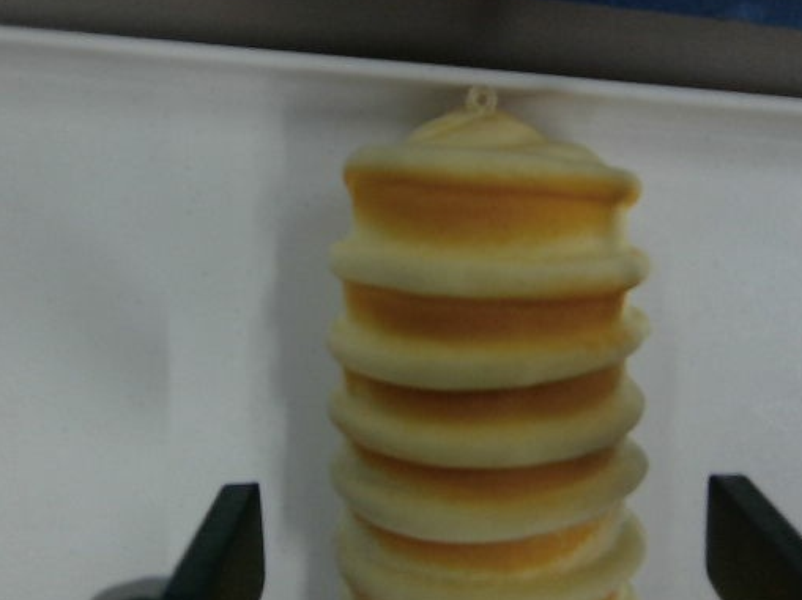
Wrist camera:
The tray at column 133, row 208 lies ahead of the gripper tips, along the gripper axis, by 1.1 centimeters.
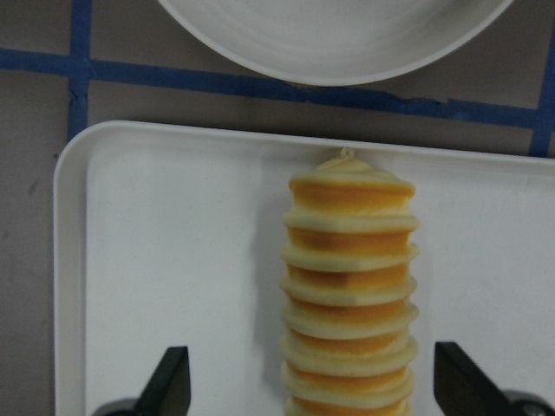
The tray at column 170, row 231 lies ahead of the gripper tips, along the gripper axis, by 6.0 centimeters.
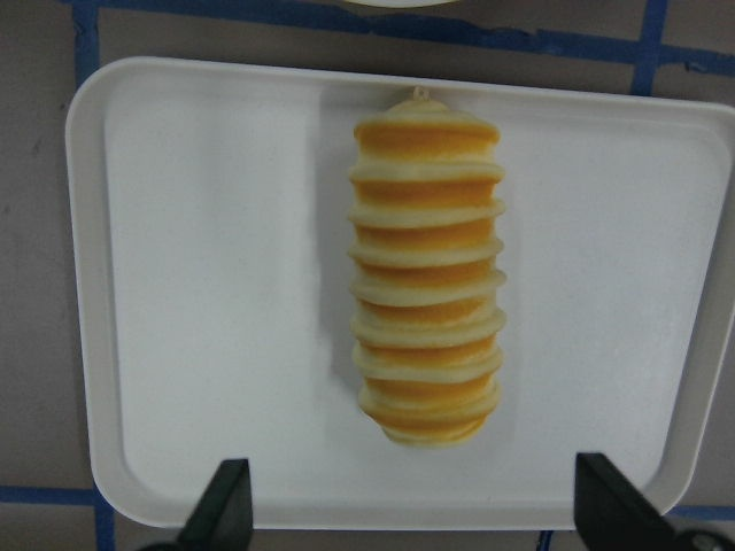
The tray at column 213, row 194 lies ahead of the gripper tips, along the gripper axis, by 8.6 centimeters.
